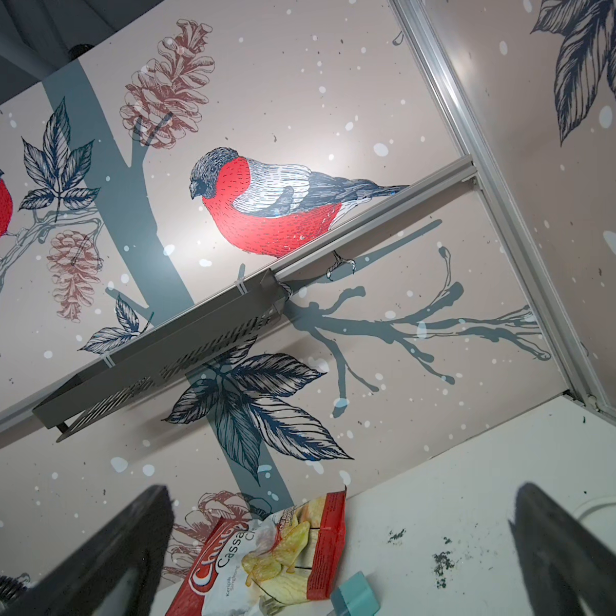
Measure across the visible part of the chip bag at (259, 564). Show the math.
Actual span ≈ 25.8 cm
Opposite edges: (183, 583), (344, 543)
Span in the image = √((344 - 183)² + (583 - 543)²) = 166 px
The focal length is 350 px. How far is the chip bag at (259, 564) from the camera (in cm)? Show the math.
Depth = focal length × actual span / span in the image = 350 × 25.8 / 166 = 54.4 cm
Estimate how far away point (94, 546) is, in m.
0.070
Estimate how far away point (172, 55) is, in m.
0.664
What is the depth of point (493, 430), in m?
0.606
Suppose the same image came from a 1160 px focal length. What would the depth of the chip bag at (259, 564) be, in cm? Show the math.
Depth = focal length × actual span / span in the image = 1160 × 25.8 / 166 = 180.3 cm
